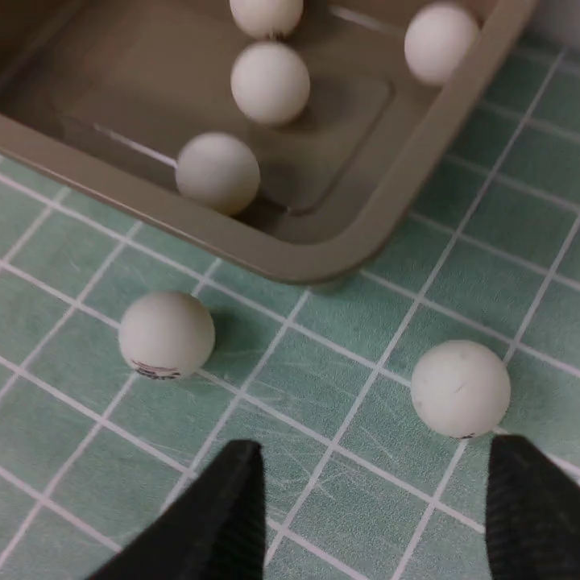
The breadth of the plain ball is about 3.6 cm.
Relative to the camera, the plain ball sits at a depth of 25.7 cm.
